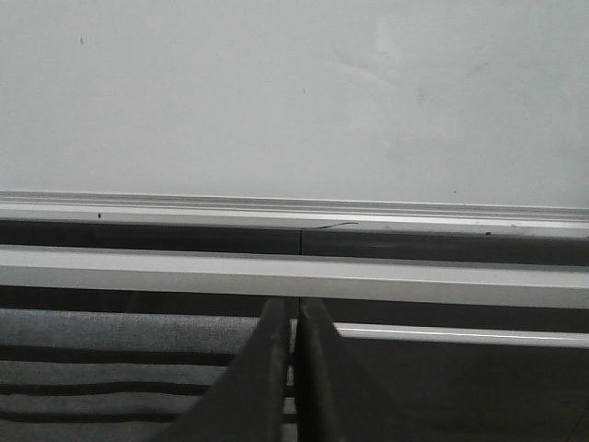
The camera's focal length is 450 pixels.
Which of these is closer to the viewer: point (528, 331) or point (491, 166)? Point (491, 166)
From the viewpoint of this shot, is point (172, 39) under 4.4 in away? (yes/no) No
Find out if point (63, 180) is farther than 20 in from the camera
(yes/no) No
How much depth separates point (361, 42) from point (530, 330)? 4.5 in
How long would a straight line from point (63, 180) to point (530, 330) be? 12.5 in
